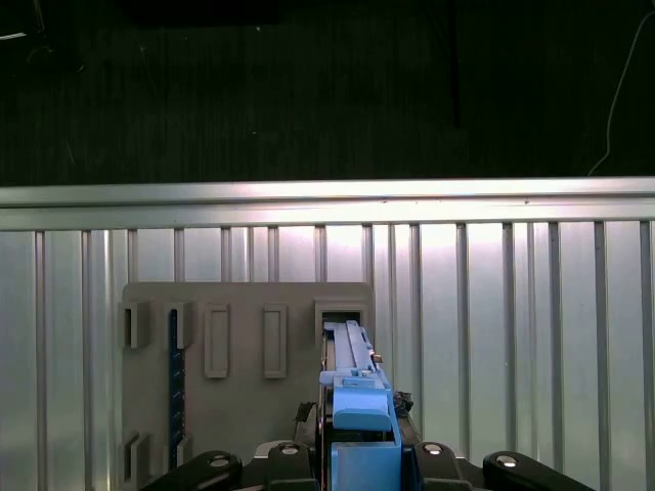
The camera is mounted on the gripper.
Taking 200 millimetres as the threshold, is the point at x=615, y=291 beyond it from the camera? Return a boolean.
True
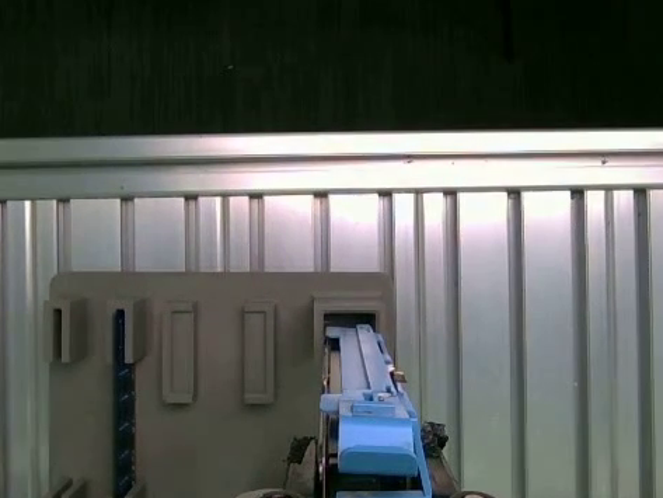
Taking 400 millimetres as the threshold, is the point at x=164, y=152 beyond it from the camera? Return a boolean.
False
